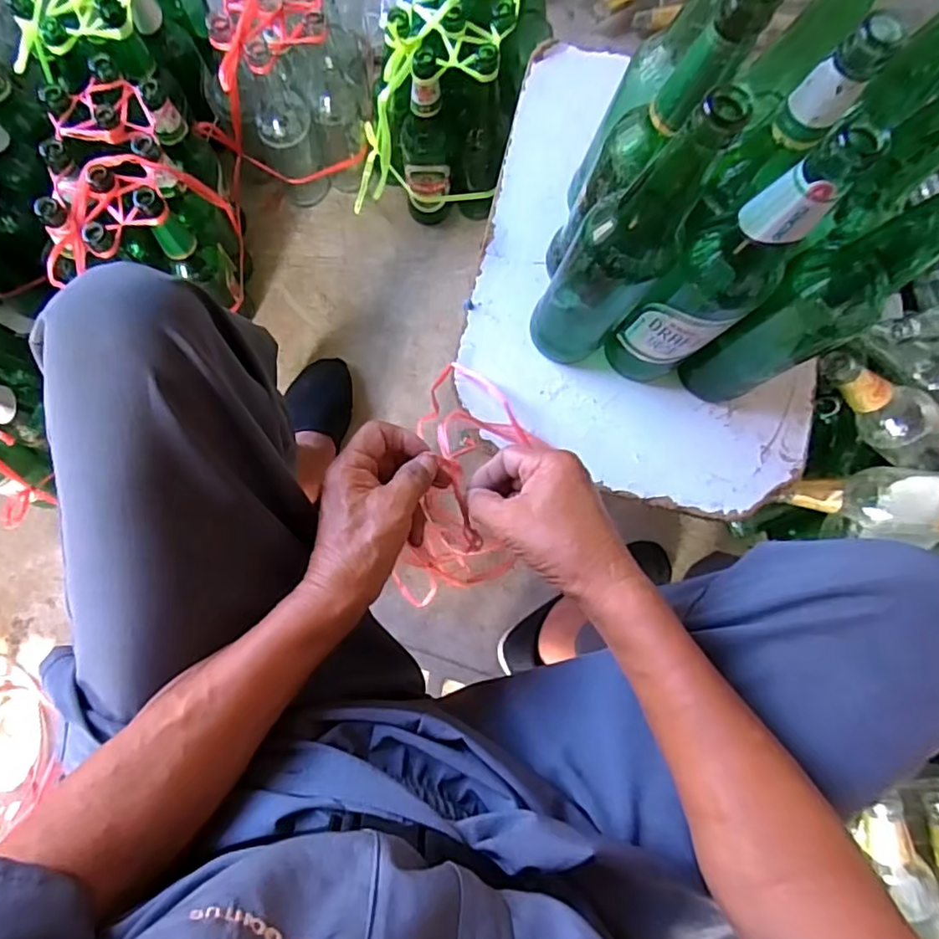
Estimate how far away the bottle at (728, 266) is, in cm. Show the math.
Endpoints: (623, 376), (872, 128)
Actual size ~ 24.8 cm
Size in pixels = sqrt((872 - 623)**2 + (376 - 128)**2) = 351 px
Focal length ~ 590 px
Depth = focal length * actual size / size in pixels = 590 * 24.8 / 351 = 41.7 cm
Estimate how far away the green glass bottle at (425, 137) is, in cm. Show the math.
Endpoints: (414, 57), (437, 224)
Actual size ~ 21.7 cm
Size in pixels = sqrt((437 - 414)**2 + (224 - 57)**2) = 169 px
Depth = focal length * actual size / size in pixels = 590 * 21.7 / 169 = 75.8 cm
